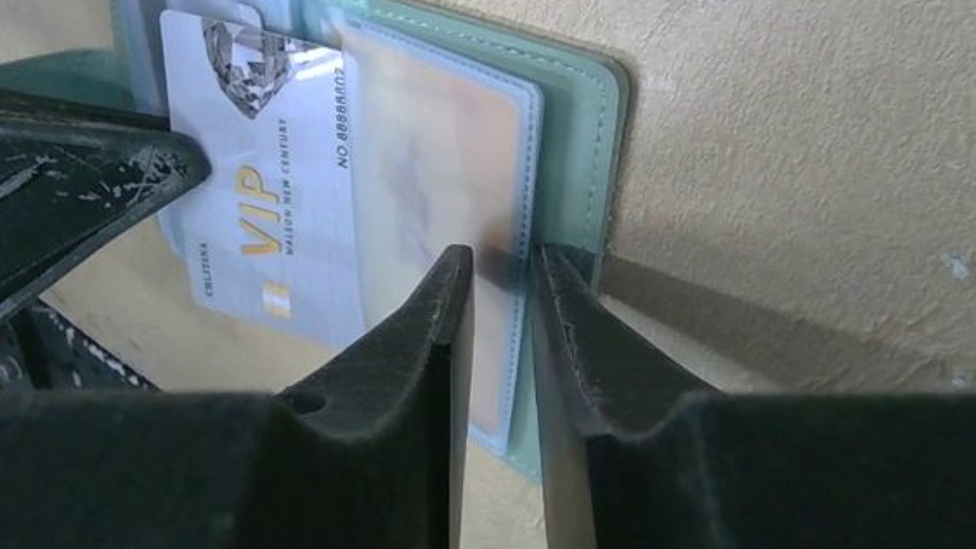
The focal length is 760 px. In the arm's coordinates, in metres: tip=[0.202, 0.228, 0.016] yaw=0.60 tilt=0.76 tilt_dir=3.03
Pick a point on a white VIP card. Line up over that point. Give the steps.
White VIP card: pixel (257, 83)
Where the gripper would land: (512, 250)
Offset right in the picture ≈ -0.067 m
Offset up in the picture ≈ 0.024 m
Picture right, in the arm's axes = (cos(yaw), sin(yaw)) = (cos(0.60), sin(0.60)) = (0.825, 0.565)
Picture up, in the arm's axes = (-sin(yaw), cos(yaw)) = (-0.565, 0.825)
Move = offset right · picture right + offset up · picture up = -0.067 · (0.825, 0.565) + 0.024 · (-0.565, 0.825) = (-0.069, -0.018) m
Goal = tip + move = (0.202, 0.228) + (-0.069, -0.018) = (0.133, 0.210) m
Distance to move = √((-0.069)² + (-0.018)²) = 0.071 m
Lined up before moving (within 0.02 m)? 0.071 ≥ 0.02, so no
